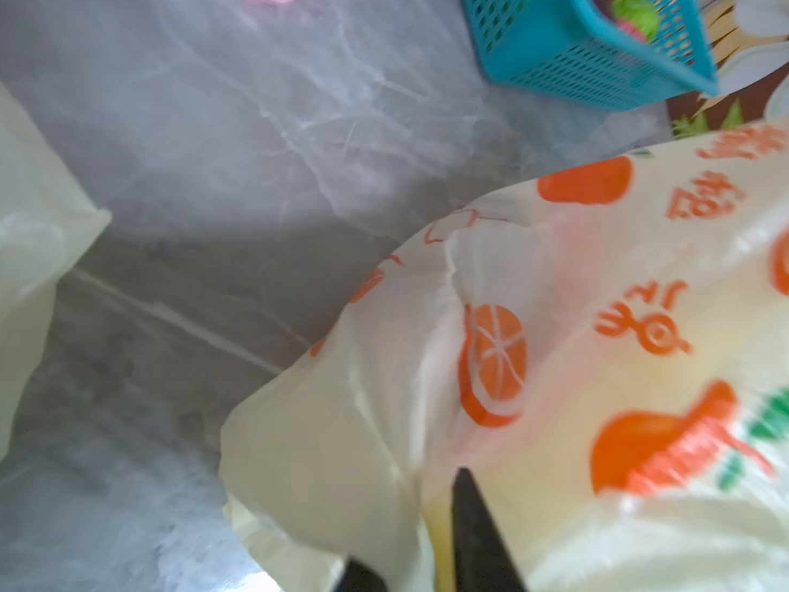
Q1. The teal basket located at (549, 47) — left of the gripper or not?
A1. No.

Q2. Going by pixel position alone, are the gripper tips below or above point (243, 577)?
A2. Above.

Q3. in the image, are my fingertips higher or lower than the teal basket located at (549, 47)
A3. Lower.

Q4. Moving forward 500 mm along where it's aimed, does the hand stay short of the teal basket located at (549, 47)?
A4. No.

